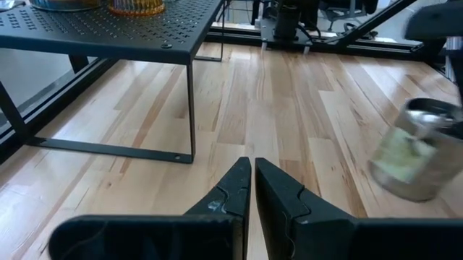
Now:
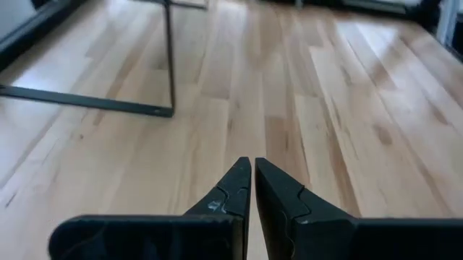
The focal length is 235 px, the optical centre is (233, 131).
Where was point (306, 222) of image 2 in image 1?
on the gripper
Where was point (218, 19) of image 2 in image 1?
[232, 69]
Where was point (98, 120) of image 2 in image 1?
[124, 168]
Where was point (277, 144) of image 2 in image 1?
hidden
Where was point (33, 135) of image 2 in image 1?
[67, 183]
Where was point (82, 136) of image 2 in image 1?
[110, 184]
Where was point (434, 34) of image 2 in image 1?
[443, 72]
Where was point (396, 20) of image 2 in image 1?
[403, 61]
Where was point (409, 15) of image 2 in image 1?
[415, 55]
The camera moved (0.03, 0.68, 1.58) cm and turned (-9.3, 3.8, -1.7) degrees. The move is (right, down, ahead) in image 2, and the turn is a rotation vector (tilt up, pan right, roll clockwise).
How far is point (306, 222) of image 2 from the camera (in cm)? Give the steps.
In image 1: it moves with the camera, so can't triangulate
Estimated depth ≈ 5.4 cm
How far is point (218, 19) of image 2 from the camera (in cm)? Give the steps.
In image 1: (232, 69)
Lens distortion: small
Corrected for the turn = (232, 69) rotated by (9.3, -3.8, 1.7) degrees = (218, 26)
Shift in y = 26 − 19 = 7 px, too small to triangulate
Estimated depth ≈ 45.0 cm
